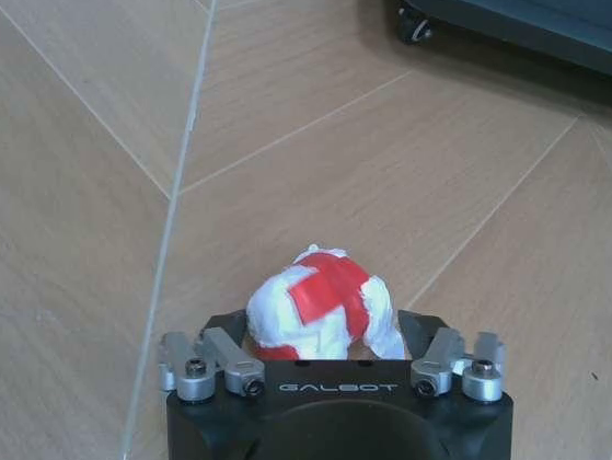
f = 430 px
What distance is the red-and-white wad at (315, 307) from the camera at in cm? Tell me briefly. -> From the lens, the red-and-white wad at (315, 307) is about 18.3 centimeters away.
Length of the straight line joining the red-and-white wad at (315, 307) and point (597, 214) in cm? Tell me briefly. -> Taking depth into account, the red-and-white wad at (315, 307) and point (597, 214) are 31.1 centimeters apart.
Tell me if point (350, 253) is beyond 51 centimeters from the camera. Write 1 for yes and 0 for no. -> 0
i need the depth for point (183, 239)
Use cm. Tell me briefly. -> The camera is separated from point (183, 239) by 23.8 centimeters.
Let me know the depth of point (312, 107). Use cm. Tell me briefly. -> The camera sees point (312, 107) at a depth of 32.9 centimeters.
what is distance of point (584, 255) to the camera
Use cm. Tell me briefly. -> In camera coordinates, point (584, 255) has a depth of 33.2 centimeters.
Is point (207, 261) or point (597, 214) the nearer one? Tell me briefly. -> Point (207, 261) and point (597, 214) differ in depth, and the closer of them is point (207, 261).
